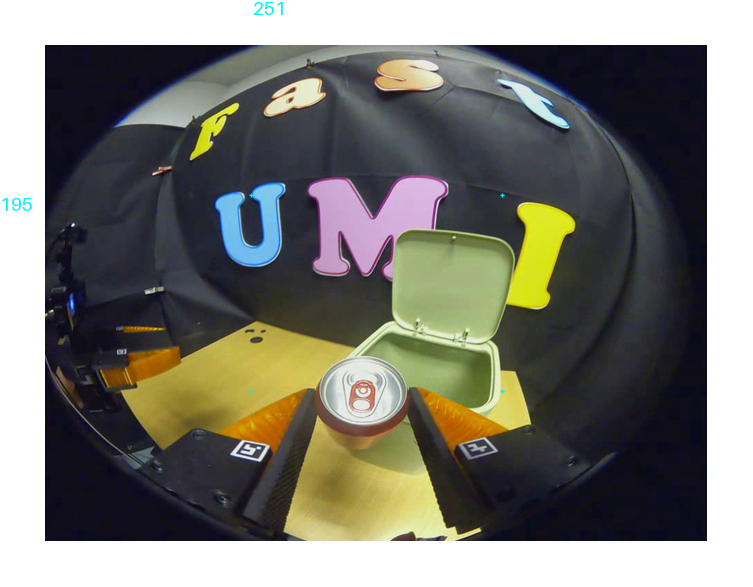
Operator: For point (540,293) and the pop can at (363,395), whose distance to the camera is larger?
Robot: point (540,293)
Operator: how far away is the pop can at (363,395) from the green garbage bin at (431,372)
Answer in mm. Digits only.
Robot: 350
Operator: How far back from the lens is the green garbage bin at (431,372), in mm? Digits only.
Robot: 421
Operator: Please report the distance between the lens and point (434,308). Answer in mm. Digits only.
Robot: 370
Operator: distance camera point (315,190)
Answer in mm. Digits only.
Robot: 505
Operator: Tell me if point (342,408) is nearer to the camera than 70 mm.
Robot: no
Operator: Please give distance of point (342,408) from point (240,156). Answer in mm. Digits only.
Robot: 796
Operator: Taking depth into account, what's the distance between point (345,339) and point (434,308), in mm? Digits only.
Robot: 444
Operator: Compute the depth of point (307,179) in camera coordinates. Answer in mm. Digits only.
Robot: 498
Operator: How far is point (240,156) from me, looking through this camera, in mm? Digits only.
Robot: 471
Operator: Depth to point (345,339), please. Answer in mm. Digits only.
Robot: 734
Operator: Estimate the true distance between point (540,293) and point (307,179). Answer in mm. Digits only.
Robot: 687
